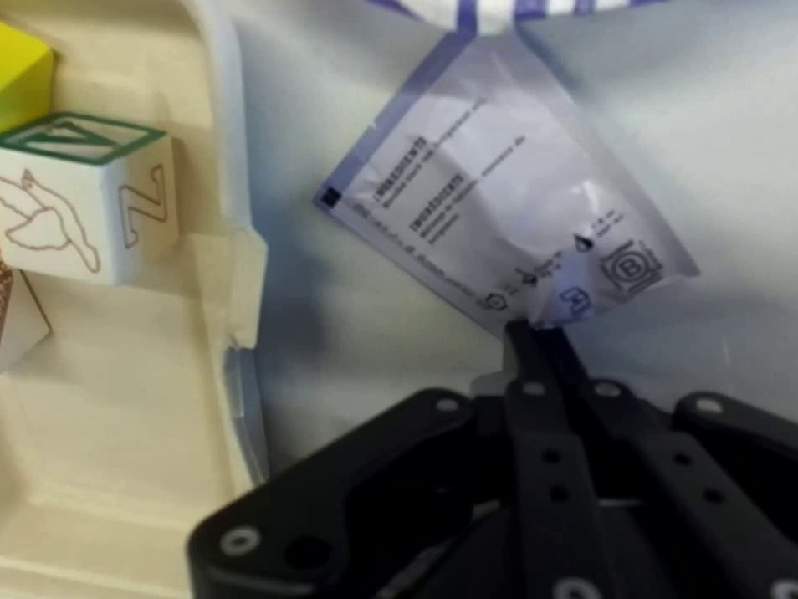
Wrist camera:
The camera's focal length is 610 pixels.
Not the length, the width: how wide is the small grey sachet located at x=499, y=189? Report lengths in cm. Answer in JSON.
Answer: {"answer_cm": 7.8}
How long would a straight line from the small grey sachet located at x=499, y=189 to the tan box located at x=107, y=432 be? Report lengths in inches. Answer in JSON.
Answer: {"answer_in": 6.6}
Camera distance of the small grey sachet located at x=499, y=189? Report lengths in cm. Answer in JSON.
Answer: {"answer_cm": 14.8}
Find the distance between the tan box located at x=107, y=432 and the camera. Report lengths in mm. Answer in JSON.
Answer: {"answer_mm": 222}
